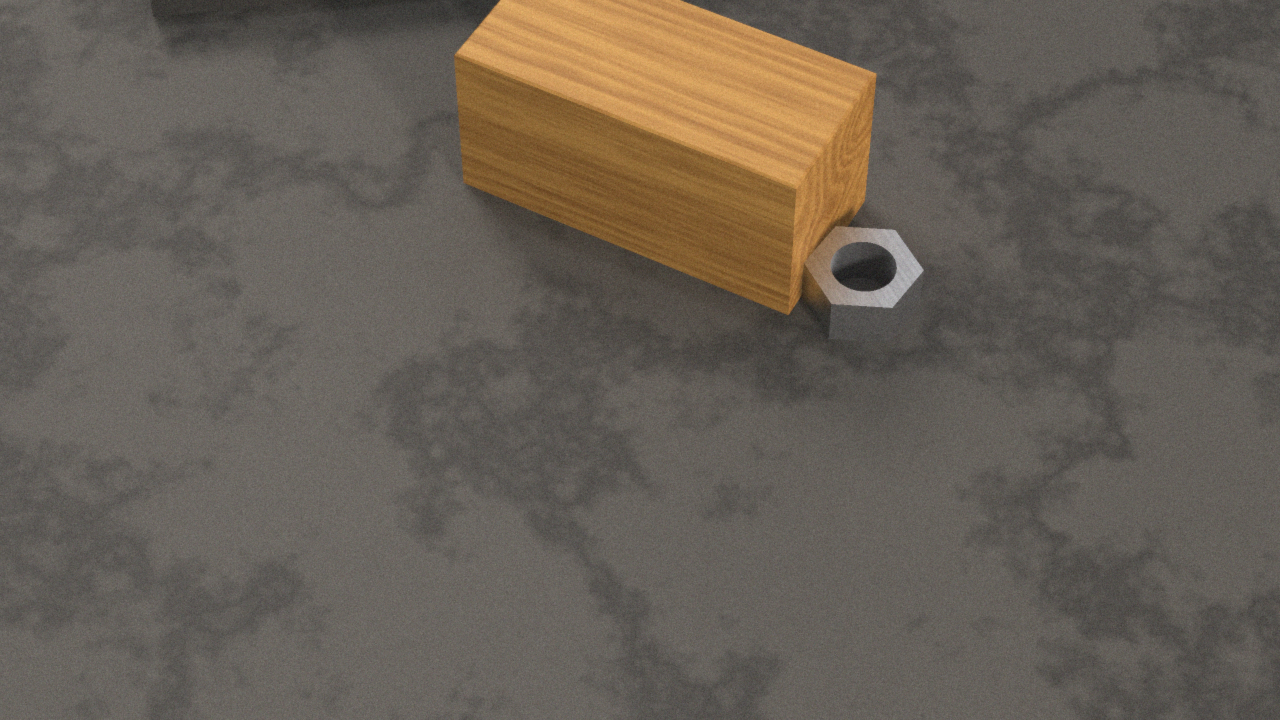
What is the direct line distance between the nut located at (868, 262) and the spot at (526, 690) in centimeters? Answer in a sentence.
=> A string stretched from the nut located at (868, 262) to the spot at (526, 690) would measure 14.8 cm.
Let me know the depth of the nut located at (868, 262). Use centimeters. Answer in a sentence.
=> The camera's distance to the nut located at (868, 262) comes out to 68.1 cm.
Report the depth value at the spot at (842, 260). Use centimeters. Answer in a sentence.
=> The camera sees the spot at (842, 260) at a depth of 67.8 cm.
How far is the spot at (526, 690) from where the picture was taken in centimeters? Answer in a sentence.
=> Along the camera's viewing axis, the spot at (526, 690) is 60.8 cm out.
Let me know the depth of the spot at (834, 250). Use centimeters. Answer in a sentence.
=> From the viewpoint of this photo, the spot at (834, 250) is 67.3 cm away.
distance camera the block located at (668, 134)
Use centimeters. Answer in a sentence.
=> The block located at (668, 134) appears at a camera distance of 65.2 cm.
Looking at this photo, what's the depth of the spot at (855, 316) in centimeters? Answer in a sentence.
=> The camera is separated from the spot at (855, 316) by 66.5 cm.
